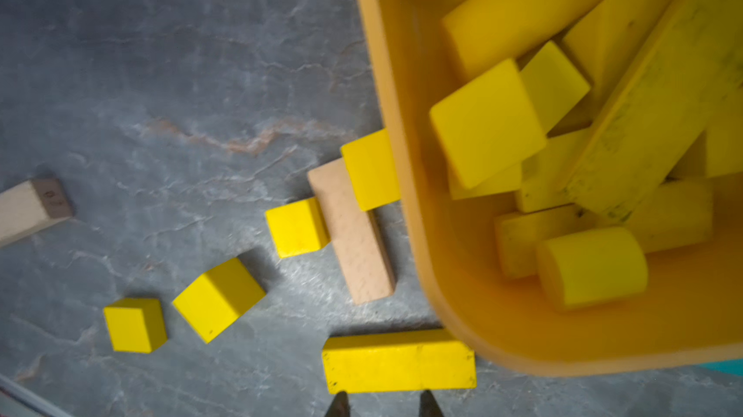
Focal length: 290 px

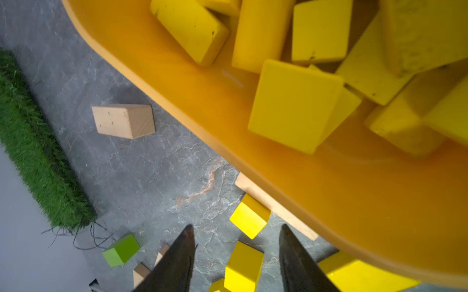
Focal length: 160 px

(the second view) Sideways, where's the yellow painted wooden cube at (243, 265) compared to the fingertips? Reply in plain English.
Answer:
Around 0.3 inches right.
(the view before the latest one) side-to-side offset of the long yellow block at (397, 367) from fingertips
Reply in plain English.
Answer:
Close to 0.3 inches right.
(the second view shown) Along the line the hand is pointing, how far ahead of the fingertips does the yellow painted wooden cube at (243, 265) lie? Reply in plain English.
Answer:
Looks like 1.1 inches.
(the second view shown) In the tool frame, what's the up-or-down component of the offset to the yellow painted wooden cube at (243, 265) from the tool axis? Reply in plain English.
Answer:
Go 3.2 inches down.
